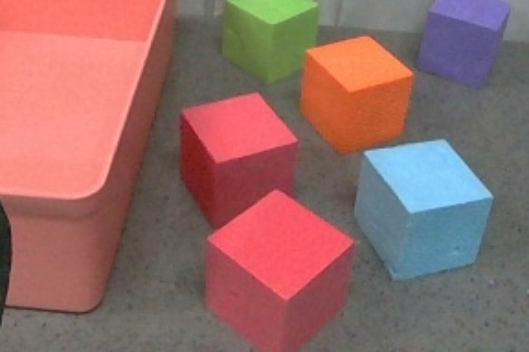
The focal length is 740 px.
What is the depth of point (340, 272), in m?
0.409
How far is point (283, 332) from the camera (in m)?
0.386
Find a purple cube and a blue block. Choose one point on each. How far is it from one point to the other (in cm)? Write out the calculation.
Purple cube: pixel (467, 19), depth ≈ 62.9 cm
Blue block: pixel (421, 206), depth ≈ 43.1 cm
Difference in the image plane ≈ 15.7 cm
Depth difference = 62.9 - 43.1 = 19.8 cm
Straight-line distance = √(difference in the image plane² + depth difference²) = √(15.7² + 19.8²) = 25.3 cm
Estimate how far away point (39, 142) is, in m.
0.552
